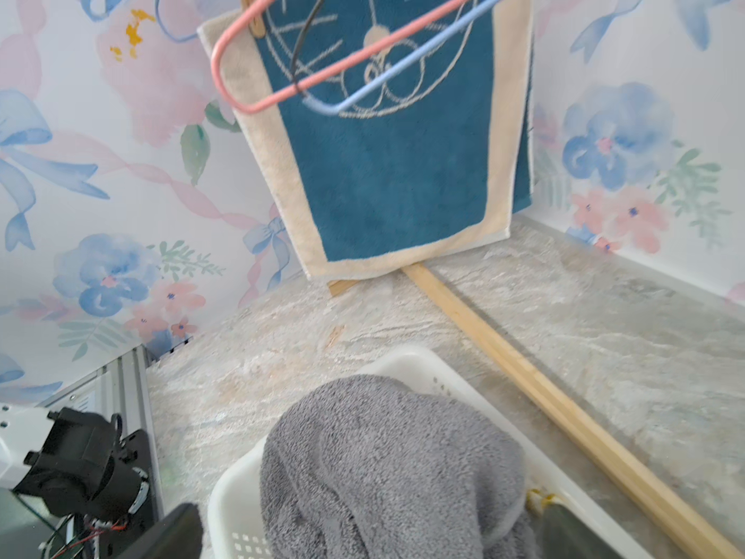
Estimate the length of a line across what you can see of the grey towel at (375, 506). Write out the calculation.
Physical span ≈ 20.4 cm
Edge pixels: (261, 506), (522, 506)
Apparent span = 522 − 261 = 261 px
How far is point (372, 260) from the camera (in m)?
0.553
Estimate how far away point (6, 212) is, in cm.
50.6
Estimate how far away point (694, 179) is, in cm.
44.5
